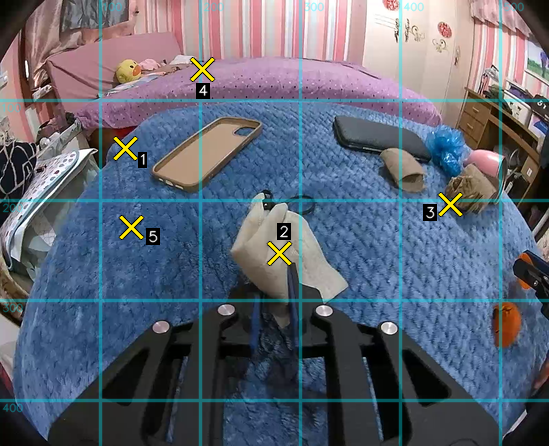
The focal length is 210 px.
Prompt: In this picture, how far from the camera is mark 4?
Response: 1097 millimeters

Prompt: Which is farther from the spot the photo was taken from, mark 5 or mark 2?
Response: Mark 5

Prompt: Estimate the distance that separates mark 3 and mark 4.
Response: 1493 millimeters

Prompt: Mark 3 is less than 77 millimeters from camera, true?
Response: No

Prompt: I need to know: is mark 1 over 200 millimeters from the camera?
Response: Yes

